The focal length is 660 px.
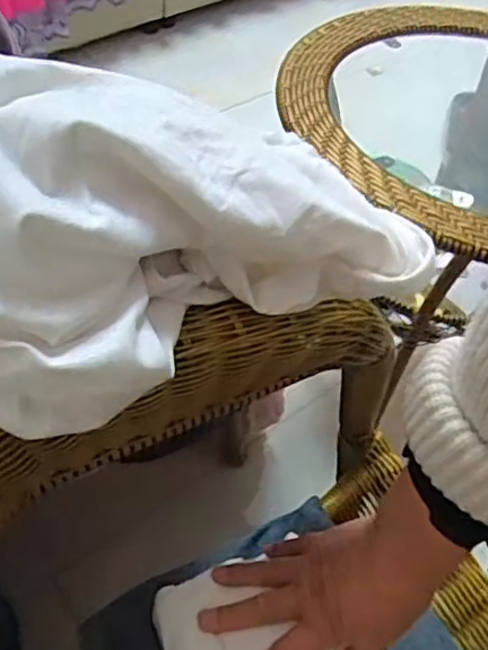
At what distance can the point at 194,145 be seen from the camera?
0.379 metres

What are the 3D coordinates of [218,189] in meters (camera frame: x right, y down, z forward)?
(-0.015, -0.079, 0.374)

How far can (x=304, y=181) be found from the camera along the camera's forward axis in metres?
0.411

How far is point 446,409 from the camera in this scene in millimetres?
387

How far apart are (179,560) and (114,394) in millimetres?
844

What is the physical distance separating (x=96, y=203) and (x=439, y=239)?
1.541ft

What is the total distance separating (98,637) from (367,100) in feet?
4.367

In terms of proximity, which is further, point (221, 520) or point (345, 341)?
point (221, 520)

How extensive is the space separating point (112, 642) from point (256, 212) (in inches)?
15.54

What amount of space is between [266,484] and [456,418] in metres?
0.832

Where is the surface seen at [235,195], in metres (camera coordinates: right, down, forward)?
(-0.005, -0.075, 0.378)

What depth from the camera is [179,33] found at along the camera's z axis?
6.884 feet

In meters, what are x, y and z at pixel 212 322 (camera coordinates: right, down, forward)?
(-0.021, -0.002, 0.425)

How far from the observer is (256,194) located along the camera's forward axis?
0.385m

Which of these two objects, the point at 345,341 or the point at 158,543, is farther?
the point at 158,543

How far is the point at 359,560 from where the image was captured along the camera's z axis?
46.2cm

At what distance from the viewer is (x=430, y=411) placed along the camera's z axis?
0.392m

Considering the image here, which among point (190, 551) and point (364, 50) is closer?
point (364, 50)

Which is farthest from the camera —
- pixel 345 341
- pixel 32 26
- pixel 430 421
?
pixel 32 26

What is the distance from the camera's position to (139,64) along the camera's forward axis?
2.057 meters

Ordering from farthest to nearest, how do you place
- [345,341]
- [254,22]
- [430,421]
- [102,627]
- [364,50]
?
[254,22] > [364,50] > [102,627] > [345,341] > [430,421]

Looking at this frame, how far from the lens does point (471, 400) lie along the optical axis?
1.240 feet

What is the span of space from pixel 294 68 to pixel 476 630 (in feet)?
2.238
